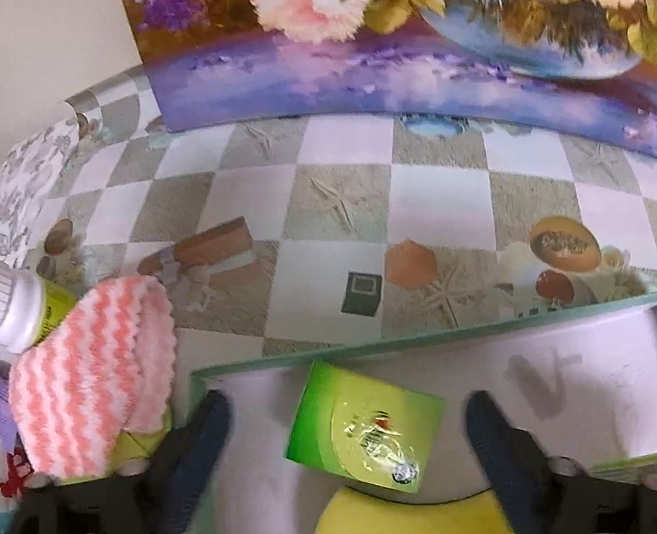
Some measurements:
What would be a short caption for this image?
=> Open gripper over a green packet in a box
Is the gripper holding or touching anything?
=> No, its fingers are open on either side of the green packet, with no visible contact.
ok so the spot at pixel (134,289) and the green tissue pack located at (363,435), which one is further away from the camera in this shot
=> the spot at pixel (134,289)
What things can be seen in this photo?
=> There is a floral painting, a checkered tablecloth with a beach-style print, a pink and white cloth, a white-capped container, a green packet, a yellow object, a shallow box and two dark gripper fingers.
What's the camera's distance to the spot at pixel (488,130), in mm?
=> about 233 mm
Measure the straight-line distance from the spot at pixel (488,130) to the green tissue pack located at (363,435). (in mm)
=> about 225 mm
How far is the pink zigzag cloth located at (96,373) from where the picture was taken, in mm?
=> about 170 mm
